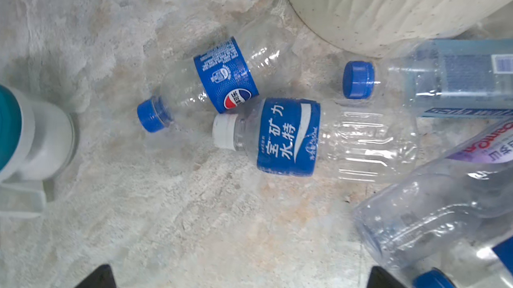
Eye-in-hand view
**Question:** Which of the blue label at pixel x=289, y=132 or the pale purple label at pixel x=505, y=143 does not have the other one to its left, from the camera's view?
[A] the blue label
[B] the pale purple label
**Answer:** [A] the blue label

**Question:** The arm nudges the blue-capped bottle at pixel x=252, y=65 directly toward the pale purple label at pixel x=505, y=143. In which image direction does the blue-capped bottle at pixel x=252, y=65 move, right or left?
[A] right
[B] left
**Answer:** [A] right

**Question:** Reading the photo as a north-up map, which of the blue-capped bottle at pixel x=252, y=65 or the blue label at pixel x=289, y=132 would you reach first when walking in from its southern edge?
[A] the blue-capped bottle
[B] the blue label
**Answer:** [B] the blue label

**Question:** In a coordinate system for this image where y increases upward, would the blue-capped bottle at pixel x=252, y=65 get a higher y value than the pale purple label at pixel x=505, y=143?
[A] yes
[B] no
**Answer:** [A] yes

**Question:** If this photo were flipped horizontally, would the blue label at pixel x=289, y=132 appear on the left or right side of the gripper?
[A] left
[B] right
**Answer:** [A] left

